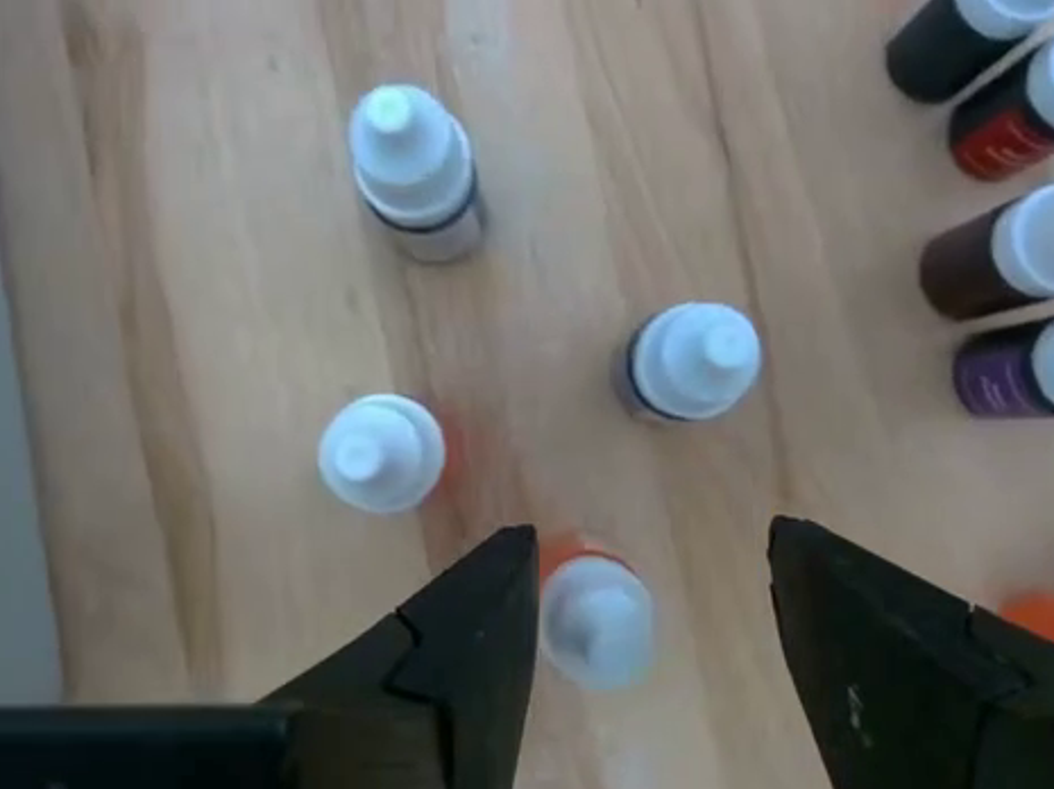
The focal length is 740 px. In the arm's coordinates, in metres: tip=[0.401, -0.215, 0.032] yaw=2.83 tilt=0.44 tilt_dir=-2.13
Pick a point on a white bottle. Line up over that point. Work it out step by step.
White bottle: pixel (411, 155)
Where the gripper would land: (618, 524)
Gap right in the picture ≈ -0.034 m
Gap up in the picture ≈ 0.052 m
Picture right, in the arm's axes = (cos(yaw), sin(yaw)) = (cos(2.83), sin(2.83)) = (-0.952, 0.307)
Picture up, in the arm's axes = (-sin(yaw), cos(yaw)) = (-0.307, -0.952)
Move = gap right × picture right + gap up × picture up = -0.034 × (-0.952, 0.307) + 0.052 × (-0.307, -0.952) = (0.016, -0.060) m
Target = tip + move = (0.401, -0.215) + (0.016, -0.060) = (0.417, -0.275) m
Distance to move = √(0.016² + (-0.060)²) = 0.062 m
Lined up before the move (within 0.02 m)? 0.062 ≥ 0.02, so no
